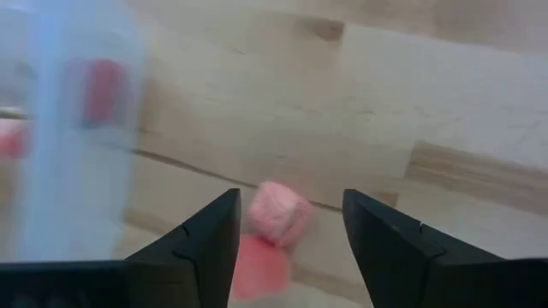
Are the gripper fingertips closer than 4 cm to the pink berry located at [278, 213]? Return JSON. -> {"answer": true}
